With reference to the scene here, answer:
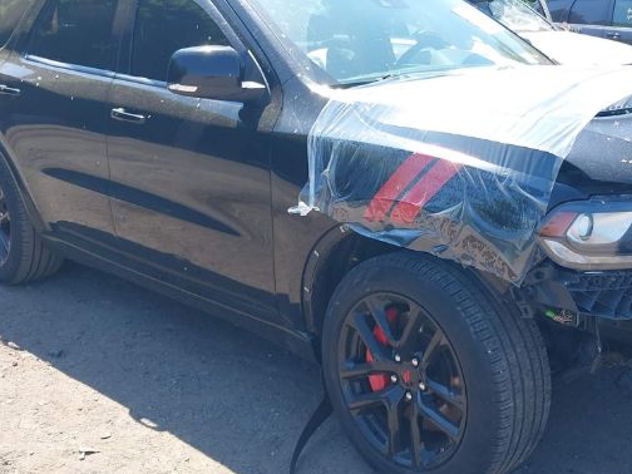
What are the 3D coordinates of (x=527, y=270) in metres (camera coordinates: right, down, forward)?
(0.66, 0.10, 2.65)

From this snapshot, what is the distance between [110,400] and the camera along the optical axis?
13.2ft

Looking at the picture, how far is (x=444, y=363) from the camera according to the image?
2.99m

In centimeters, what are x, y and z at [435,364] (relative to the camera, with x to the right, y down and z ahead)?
(42, 44, 302)

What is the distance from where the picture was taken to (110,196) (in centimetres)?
430

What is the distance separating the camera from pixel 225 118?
11.9ft

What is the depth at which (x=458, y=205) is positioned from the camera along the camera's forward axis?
109 inches

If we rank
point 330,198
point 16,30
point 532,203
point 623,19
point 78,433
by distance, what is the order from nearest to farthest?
point 532,203, point 330,198, point 78,433, point 16,30, point 623,19

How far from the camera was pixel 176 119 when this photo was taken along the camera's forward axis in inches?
151

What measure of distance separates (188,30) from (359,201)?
140 centimetres

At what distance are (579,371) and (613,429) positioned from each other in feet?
2.51

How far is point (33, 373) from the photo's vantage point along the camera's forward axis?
432cm

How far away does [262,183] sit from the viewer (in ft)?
11.3

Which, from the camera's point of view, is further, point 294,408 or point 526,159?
point 294,408

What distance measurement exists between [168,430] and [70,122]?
1.70m

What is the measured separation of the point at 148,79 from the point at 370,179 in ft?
5.12

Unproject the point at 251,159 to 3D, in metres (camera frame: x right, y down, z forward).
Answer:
(-0.26, -0.31, 3.48)

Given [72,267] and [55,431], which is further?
[72,267]

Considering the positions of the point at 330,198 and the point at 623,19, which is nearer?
the point at 330,198

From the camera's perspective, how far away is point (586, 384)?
12.9 feet

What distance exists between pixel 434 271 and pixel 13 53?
129 inches

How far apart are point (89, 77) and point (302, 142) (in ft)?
5.40

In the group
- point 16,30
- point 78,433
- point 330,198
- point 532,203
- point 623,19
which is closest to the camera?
point 532,203
